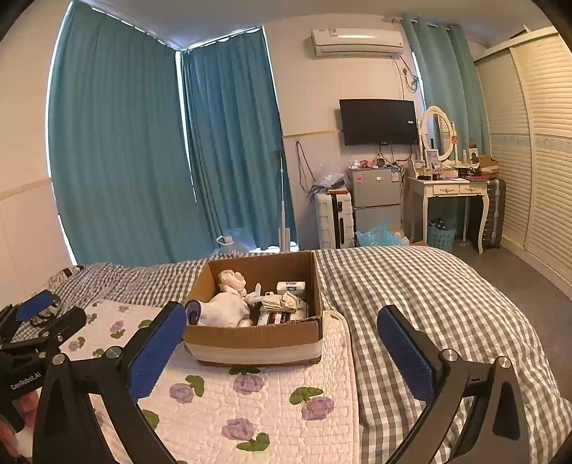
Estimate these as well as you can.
Could you estimate how far the brown cardboard box near [252, 336] is from the camera?
A: 23.0 inches
B: 11.3 inches
B
What's the camera depth reading for the dressing table near [450, 191]?
A: 58.8 inches
B: 28.7 inches
C: 41.1 inches
D: 20.1 inches
A
The small fridge near [375, 196] closer than 30 inches to the lens?
A: Yes
B: No
B
What is the distance between the small fridge near [375, 196] and the suitcase near [333, 221], measured point to point?
A: 22.0 inches
B: 7.5 inches
C: 10.7 inches
D: 15.4 inches
D
From the camera's point of view, how much farther is the suitcase near [333, 221] than the spot at pixel [99, 300]?
A: 69.1 inches
B: 100.2 inches
C: 47.6 inches
D: 145.4 inches
C
I want to know how far the cream plush near [230, 280] is from the camera.
A: 16.9 inches
B: 34.3 inches
C: 8.4 inches
D: 69.5 inches
A
Let me know whether the spot at pixel [252, 313] is farther from the camera than 7 inches.
A: Yes
B: No
A
